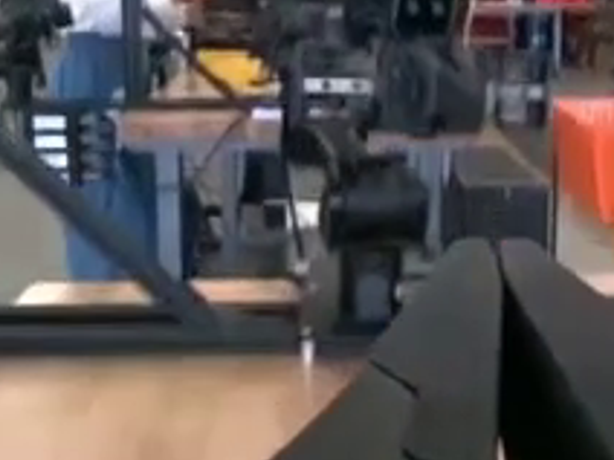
<question>What depth does the camera see the spot at pixel (589,360) at? Round it.</question>
<answer>0.07 metres</answer>
<question>I'm checking: the spot at pixel (160,172) further than 1 metre from the camera?</question>
<answer>Yes</answer>
<question>how far away is the spot at pixel (47,36) from the camera in this shot
Round it.</question>
<answer>2.35 metres</answer>
<question>What distance is the spot at pixel (105,365) from the camera at? Round it.</question>
<answer>0.81 metres</answer>
<question>the camera and the spot at pixel (285,334) less than 1 metre apart?</question>
<answer>Yes</answer>
<question>So how far away from us is the spot at pixel (296,403) in this picture? Round it.</question>
<answer>0.73 metres</answer>
<question>Estimate how far the spot at pixel (105,365) lies from the spot at pixel (589,360) in the physical scene. Round it.</question>
<answer>0.77 metres</answer>
<question>Let me know the depth of the spot at pixel (189,140). Round it.</question>
<answer>2.07 metres</answer>
